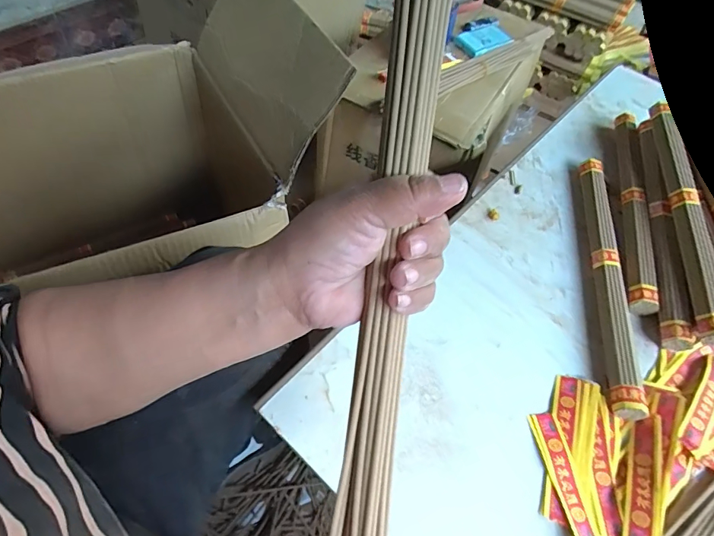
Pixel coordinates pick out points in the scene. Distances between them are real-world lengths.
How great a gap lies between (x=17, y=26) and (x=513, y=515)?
143.5 cm

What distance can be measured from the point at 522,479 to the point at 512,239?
25.1cm

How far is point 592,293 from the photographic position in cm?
46.8

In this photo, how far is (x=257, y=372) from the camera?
38.8 centimetres

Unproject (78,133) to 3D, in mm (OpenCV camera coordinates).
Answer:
(-452, -218, 688)

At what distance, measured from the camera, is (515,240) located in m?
0.503

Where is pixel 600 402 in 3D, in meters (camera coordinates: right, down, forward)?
(0.209, 0.116, 0.393)

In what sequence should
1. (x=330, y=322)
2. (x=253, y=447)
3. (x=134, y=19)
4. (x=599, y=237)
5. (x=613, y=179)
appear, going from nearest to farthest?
(x=330, y=322) < (x=599, y=237) < (x=613, y=179) < (x=253, y=447) < (x=134, y=19)

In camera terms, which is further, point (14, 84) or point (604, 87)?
point (604, 87)

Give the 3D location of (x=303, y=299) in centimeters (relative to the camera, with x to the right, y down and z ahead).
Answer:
(-2.8, 1.6, 22.7)

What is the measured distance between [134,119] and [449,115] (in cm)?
50.5

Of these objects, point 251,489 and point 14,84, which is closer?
point 14,84

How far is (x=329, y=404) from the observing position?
1.221ft

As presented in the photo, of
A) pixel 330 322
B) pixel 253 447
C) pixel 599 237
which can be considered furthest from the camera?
pixel 253 447

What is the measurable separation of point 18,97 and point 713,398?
0.903 metres

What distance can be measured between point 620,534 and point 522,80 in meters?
0.711

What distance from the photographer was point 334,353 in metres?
0.395

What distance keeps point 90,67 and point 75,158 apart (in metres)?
0.194

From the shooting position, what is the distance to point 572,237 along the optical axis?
0.513 meters

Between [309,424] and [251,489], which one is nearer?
[309,424]

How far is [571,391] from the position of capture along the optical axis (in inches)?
15.87

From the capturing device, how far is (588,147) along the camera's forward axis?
0.621 meters

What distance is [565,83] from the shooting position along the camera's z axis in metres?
1.266
